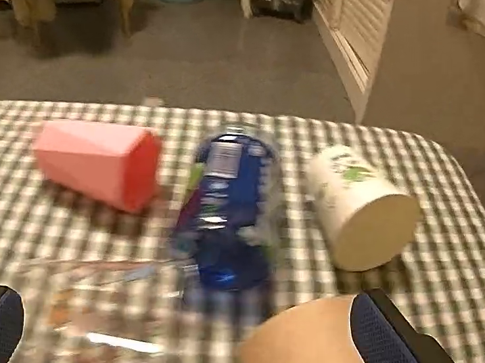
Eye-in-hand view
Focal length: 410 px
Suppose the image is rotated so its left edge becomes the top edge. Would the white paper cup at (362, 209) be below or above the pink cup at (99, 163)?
below
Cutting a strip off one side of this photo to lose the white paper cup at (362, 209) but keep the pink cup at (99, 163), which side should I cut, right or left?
right
